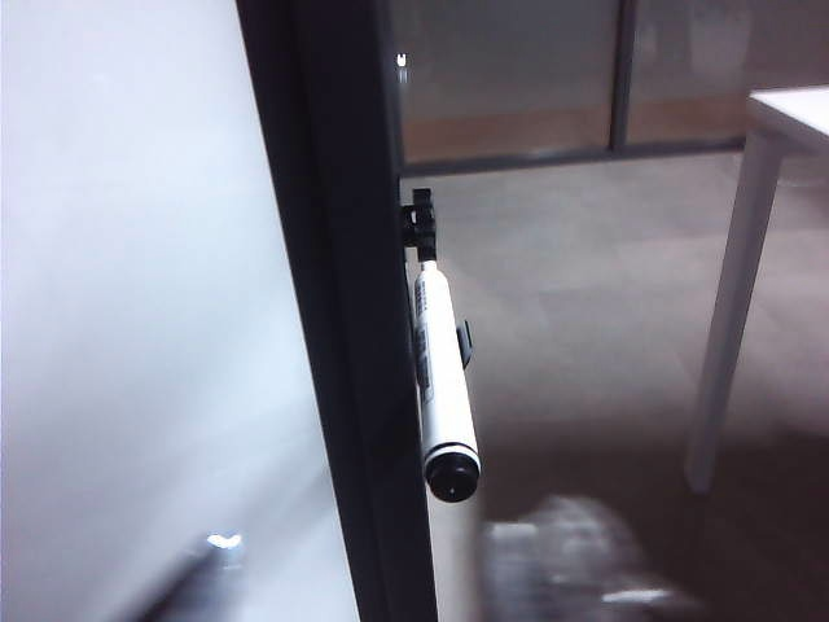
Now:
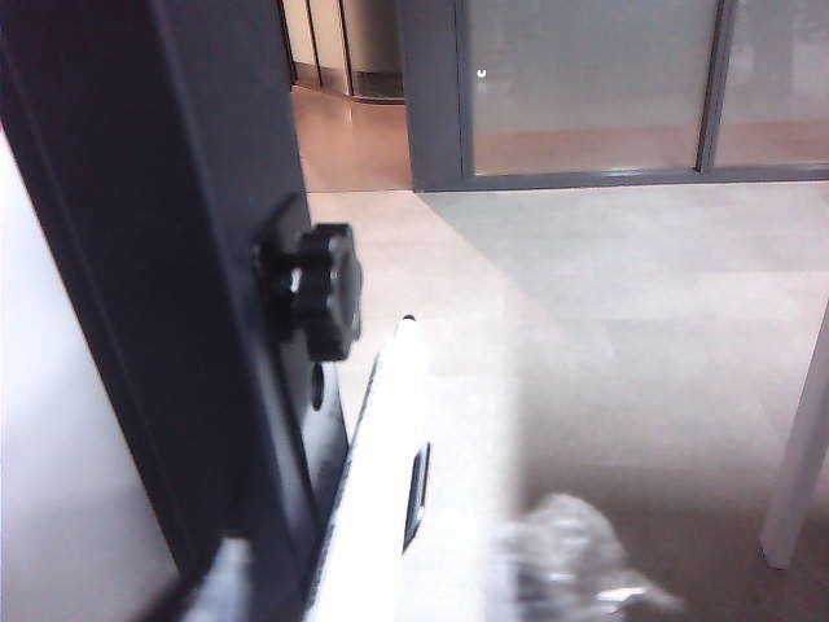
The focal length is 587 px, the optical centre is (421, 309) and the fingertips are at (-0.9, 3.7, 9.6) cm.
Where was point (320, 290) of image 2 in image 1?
[431, 221]
